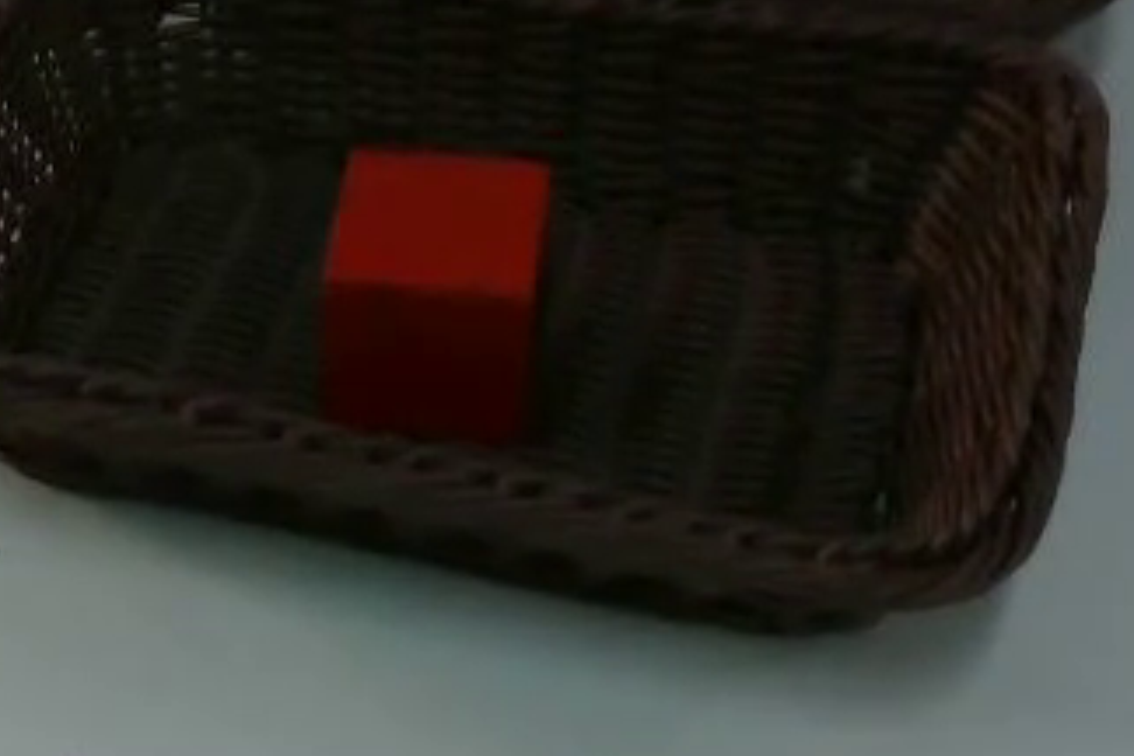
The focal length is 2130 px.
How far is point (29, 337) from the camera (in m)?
0.56
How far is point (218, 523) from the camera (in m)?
0.54
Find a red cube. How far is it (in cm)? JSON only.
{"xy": [435, 243], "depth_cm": 50.5}
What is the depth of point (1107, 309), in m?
0.57
